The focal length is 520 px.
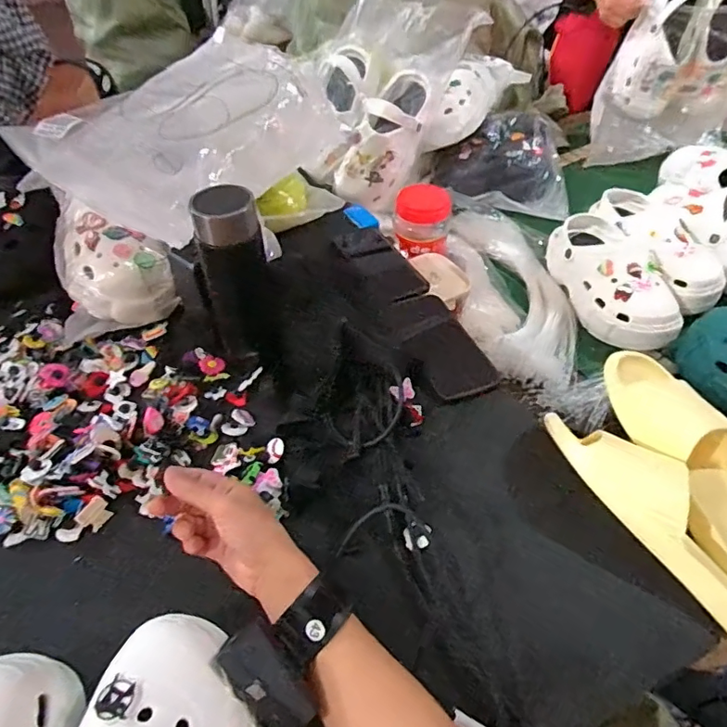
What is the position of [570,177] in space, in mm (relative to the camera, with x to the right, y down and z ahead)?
(454, -408, 1146)

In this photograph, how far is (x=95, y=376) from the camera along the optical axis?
1.952 ft

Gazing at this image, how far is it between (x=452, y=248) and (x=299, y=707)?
2.369 ft

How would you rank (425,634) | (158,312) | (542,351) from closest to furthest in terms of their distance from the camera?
(425,634) < (158,312) < (542,351)

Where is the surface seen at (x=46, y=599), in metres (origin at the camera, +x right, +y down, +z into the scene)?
(-0.277, 0.206, 0.451)

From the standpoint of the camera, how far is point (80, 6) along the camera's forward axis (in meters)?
1.587

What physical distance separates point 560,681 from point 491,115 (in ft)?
3.317

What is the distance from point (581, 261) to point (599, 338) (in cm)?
12.0

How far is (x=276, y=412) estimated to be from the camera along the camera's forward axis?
0.544m

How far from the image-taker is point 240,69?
712mm

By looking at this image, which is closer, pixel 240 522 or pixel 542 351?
pixel 240 522

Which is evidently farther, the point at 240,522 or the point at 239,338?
the point at 239,338

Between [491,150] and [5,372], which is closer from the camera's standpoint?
[5,372]

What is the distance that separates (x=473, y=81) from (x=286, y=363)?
759mm

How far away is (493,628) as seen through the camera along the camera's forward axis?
41.4cm

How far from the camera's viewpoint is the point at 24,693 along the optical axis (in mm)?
323

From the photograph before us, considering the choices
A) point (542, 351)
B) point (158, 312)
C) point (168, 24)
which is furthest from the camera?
point (168, 24)

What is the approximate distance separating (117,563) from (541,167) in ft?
3.183

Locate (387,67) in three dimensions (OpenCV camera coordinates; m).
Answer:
(0.045, -0.571, 0.996)

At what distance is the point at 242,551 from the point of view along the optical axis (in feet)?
1.278

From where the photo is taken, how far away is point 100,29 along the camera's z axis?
1.677 metres

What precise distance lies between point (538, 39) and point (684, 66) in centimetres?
41.9

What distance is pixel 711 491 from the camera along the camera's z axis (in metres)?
0.537
